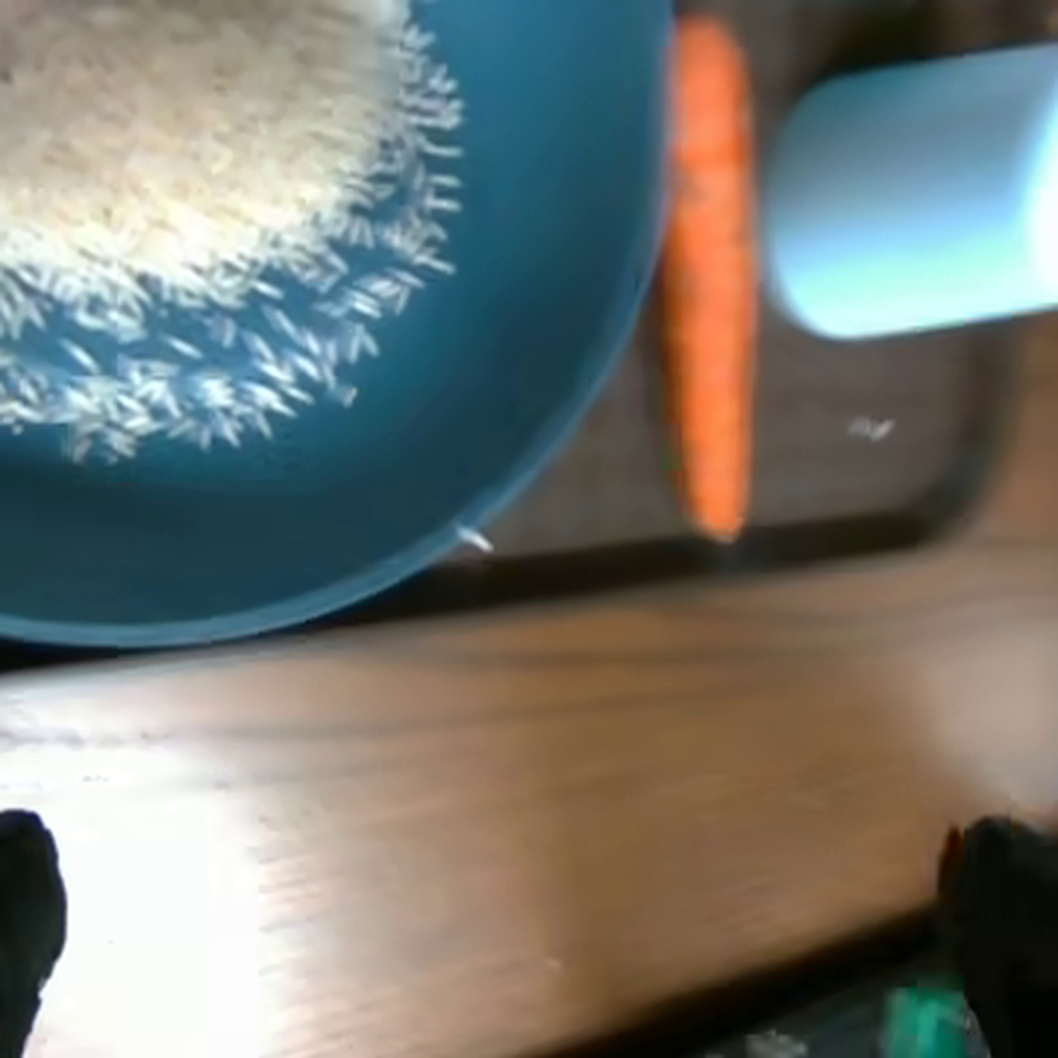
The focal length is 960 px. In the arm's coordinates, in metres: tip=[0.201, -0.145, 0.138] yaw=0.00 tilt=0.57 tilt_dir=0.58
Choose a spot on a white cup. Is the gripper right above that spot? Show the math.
White cup: at (985, 189)
Where the gripper would land: (257, 640)
Error right in the image ≈ 0.164 m
Error up in the image ≈ 0.093 m
Image right, in the arm's axes = (cos(yaw), sin(yaw)) = (cos(0.00), sin(0.00)) = (1.000, 0.000)
Image up, in the arm's axes = (-sin(yaw), cos(yaw)) = (0.000, 1.000)
Move = error right * image right + error up * image up = 0.164 * (1.000, 0.000) + 0.093 * (0.000, 1.000) = (0.164, 0.093) m
New position = tip + move = (0.201, -0.145) + (0.164, 0.093) = (0.365, -0.052) m
Distance to move = sqrt(0.164^2 + 0.093^2) = 0.189 m
Lined up (within 0.02 m)? 0.189 >= 0.02, so no
